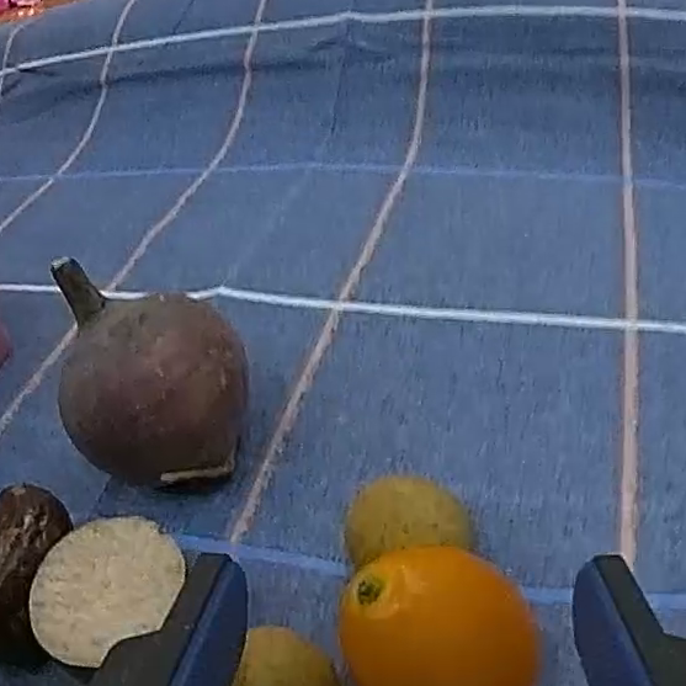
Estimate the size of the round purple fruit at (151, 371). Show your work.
True size ≈ 4.6 cm
Edges: (148, 294), (157, 489)
Size in the image = √((157 − 148)² + (489 − 294)²) = 195 px
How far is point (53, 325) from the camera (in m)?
0.243
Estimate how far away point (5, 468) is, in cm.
19.3
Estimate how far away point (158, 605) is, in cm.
12.8
